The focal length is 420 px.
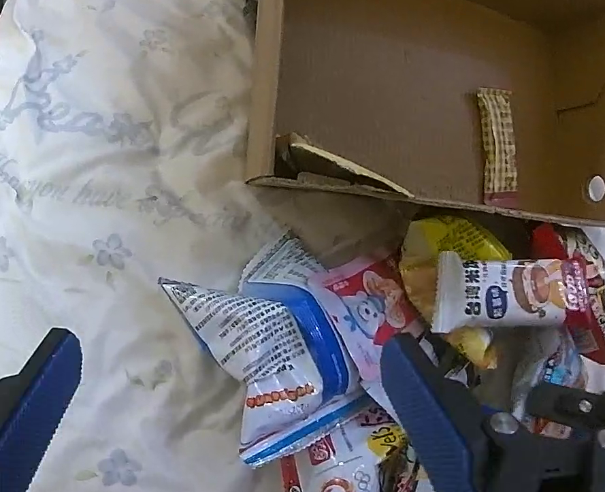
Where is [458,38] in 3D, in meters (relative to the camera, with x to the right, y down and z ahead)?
(0.133, -0.163, 0.294)

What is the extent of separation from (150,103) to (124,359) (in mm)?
175

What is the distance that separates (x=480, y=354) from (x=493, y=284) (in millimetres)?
38

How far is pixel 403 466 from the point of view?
177 mm

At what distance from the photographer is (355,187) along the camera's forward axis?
0.603ft

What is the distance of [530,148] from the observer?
0.316 metres

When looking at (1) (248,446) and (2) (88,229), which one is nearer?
(1) (248,446)

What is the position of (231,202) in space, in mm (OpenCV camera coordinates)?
(-43, -27, 255)

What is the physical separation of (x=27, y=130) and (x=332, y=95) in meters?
0.217

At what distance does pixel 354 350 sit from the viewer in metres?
0.197

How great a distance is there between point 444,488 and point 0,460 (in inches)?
3.43

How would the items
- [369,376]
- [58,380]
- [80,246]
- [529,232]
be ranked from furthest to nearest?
[529,232] > [80,246] > [369,376] > [58,380]

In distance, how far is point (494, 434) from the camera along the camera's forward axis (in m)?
0.074

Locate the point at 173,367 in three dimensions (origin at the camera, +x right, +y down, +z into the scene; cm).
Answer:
(-6.8, 6.7, 21.4)

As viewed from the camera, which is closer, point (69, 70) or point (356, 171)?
point (356, 171)

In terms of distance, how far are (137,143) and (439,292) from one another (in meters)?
0.208

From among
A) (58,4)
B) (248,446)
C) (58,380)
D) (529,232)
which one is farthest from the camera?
(58,4)

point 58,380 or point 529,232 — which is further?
point 529,232

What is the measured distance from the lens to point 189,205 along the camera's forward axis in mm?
246

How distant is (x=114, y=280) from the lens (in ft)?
0.724

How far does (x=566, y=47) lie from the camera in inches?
11.71

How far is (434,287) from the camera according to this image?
0.768 feet

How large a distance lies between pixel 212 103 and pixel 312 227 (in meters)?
0.114
